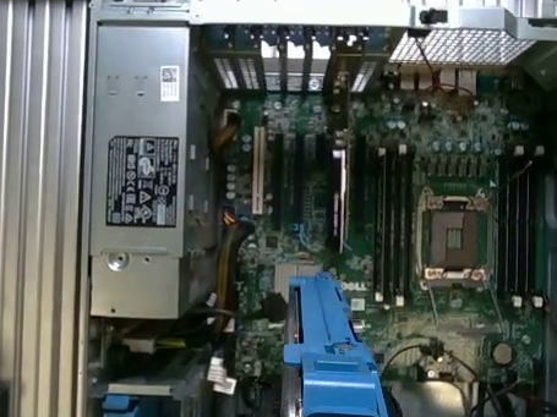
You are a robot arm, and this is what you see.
Comparing how far the spot at pixel [541, 21] and the spot at pixel [9, 39] are from the camera, the nearer is the spot at pixel [541, 21].
distance from the spot at pixel [113, 390] to the spot at pixel [541, 21] is roughly 16.4 inches
The estimated distance from the spot at pixel [99, 368] to the spot at pixel [9, 39] is 15.1 inches.
Along the camera's viewing axis, the spot at pixel [93, 93] is 13.5 inches out.
The nearer to the camera, of the spot at pixel [269, 82] and the spot at pixel [190, 246], is the spot at pixel [190, 246].
